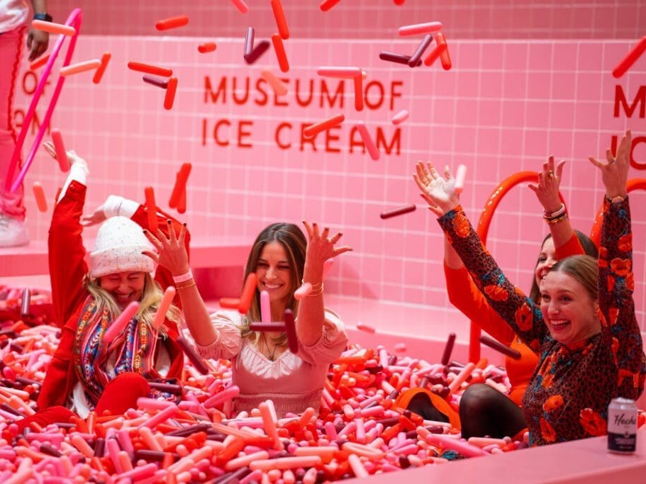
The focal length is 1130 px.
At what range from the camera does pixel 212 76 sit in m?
7.47

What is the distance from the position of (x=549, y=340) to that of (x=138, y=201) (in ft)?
14.8

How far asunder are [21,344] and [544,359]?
9.75ft

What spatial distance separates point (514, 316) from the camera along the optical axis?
3.73m

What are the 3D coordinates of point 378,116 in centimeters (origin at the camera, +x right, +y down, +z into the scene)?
(34, -77, 691)

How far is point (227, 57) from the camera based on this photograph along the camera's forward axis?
7.41 metres

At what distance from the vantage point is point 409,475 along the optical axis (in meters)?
2.91

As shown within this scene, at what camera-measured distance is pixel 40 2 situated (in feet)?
19.9

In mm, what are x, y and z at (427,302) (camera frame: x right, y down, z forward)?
(636, 366, 6825)

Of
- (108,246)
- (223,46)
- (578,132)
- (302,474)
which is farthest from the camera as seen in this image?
(223,46)

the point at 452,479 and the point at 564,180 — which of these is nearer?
the point at 452,479

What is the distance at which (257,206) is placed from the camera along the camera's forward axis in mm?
7355

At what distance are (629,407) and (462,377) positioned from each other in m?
1.85

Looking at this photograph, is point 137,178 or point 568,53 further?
point 137,178

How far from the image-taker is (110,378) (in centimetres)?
425

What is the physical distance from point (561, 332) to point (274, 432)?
37.7 inches

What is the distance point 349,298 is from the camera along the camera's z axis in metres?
7.05

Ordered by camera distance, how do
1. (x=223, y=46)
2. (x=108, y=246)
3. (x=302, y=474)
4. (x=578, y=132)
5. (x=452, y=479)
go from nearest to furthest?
(x=452, y=479), (x=302, y=474), (x=108, y=246), (x=578, y=132), (x=223, y=46)

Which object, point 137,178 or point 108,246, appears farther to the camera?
point 137,178

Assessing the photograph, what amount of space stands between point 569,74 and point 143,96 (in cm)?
297

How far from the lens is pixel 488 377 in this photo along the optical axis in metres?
5.15

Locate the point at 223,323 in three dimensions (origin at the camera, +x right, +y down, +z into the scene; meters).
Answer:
(-0.36, 0.29, 4.00)

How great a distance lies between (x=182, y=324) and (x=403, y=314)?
1524 millimetres
